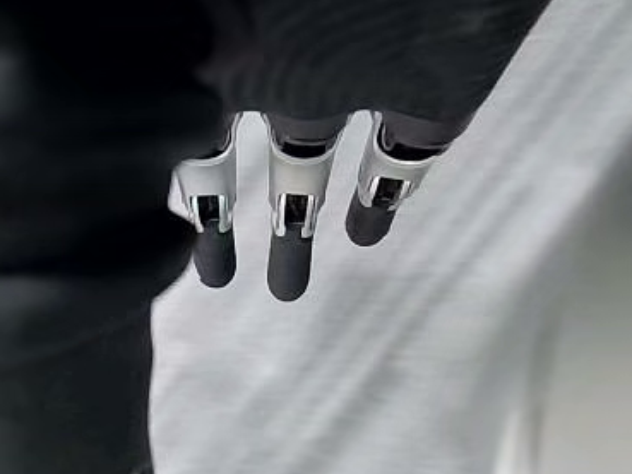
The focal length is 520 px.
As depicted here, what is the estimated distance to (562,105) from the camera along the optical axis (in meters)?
0.592

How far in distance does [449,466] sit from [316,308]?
0.712ft

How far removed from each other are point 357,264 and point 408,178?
46.4 centimetres

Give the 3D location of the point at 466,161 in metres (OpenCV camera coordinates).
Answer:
(0.160, -0.079, 0.604)

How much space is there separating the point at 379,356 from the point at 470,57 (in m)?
0.512

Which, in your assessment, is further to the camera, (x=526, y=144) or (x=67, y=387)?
(x=526, y=144)

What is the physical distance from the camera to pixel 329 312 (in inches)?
23.41

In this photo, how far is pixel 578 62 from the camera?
1.975 feet

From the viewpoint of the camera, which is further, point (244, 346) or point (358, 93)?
point (244, 346)

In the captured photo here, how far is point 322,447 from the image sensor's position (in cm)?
54.5

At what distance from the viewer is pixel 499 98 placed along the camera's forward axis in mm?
615

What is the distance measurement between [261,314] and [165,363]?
148 millimetres

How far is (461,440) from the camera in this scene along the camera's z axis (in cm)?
51.0

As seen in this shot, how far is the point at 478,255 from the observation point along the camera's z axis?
22.26 inches

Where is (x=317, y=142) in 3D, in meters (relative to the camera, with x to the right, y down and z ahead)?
(0.000, -0.021, 0.120)

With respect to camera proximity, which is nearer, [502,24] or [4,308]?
[4,308]

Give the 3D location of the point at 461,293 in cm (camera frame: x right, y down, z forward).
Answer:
(14.9, 6.0, 55.8)

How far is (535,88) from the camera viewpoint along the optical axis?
23.93 inches

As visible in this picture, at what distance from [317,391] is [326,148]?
48.4 centimetres

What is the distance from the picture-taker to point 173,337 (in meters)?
0.649

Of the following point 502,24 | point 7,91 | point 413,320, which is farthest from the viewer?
point 413,320

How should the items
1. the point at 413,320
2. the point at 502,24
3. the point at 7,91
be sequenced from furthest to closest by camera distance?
the point at 413,320, the point at 502,24, the point at 7,91

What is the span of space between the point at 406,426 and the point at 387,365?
2.61 inches
